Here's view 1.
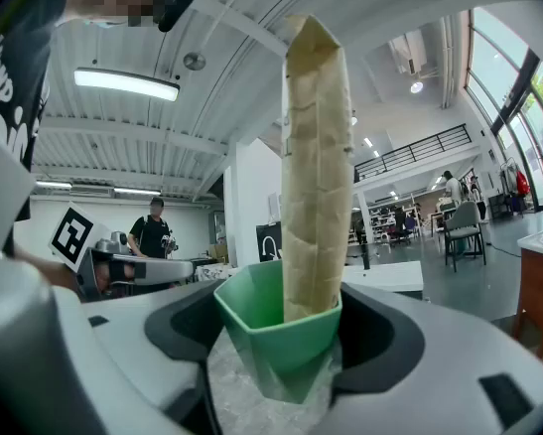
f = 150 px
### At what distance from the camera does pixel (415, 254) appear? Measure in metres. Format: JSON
{"result_m": 2.33}

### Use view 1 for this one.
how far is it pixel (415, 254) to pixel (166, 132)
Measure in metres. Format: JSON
{"result_m": 5.19}

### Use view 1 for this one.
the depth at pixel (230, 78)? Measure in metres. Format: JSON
{"result_m": 1.32}

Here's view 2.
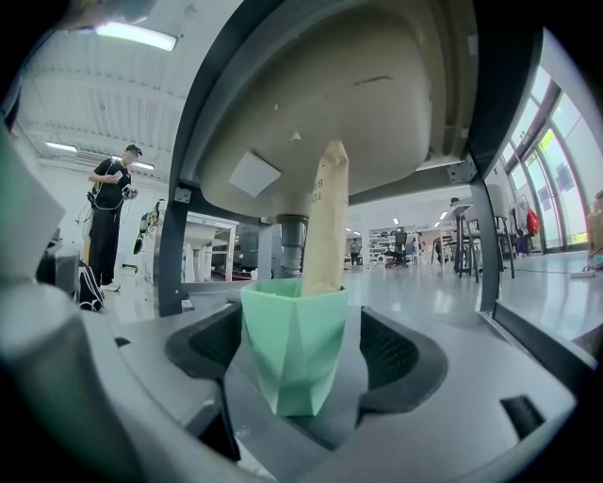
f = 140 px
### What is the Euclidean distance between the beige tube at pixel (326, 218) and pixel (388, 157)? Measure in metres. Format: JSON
{"result_m": 0.14}

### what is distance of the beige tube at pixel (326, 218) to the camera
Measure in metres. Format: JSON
{"result_m": 0.09}

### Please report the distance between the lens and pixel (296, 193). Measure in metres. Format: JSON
{"result_m": 0.22}

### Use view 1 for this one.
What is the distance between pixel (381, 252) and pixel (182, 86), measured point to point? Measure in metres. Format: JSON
{"result_m": 5.23}

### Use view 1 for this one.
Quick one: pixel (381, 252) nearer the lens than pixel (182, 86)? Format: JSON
{"result": false}

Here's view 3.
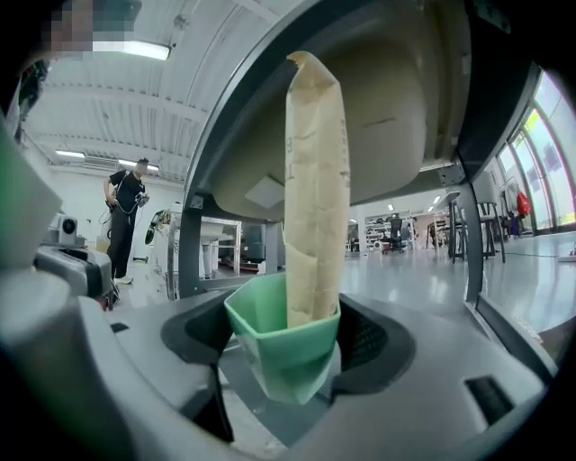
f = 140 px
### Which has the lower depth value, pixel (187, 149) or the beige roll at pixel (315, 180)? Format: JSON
{"result": "beige roll at pixel (315, 180)"}

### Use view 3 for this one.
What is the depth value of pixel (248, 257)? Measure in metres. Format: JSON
{"result_m": 1.34}

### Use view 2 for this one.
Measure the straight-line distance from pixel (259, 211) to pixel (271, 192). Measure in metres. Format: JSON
{"result_m": 0.13}

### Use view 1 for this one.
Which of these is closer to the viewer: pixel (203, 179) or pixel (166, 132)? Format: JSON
{"result": "pixel (166, 132)"}

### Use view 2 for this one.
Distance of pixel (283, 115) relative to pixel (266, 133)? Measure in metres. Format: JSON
{"result_m": 0.03}

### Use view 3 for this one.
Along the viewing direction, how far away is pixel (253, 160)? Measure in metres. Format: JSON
{"result_m": 0.16}

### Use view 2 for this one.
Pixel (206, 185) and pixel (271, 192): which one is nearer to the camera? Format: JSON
{"result": "pixel (271, 192)"}

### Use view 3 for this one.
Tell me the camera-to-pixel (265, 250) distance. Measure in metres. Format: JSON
{"result_m": 0.56}

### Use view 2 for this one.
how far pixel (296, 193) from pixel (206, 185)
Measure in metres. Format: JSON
{"result_m": 0.20}

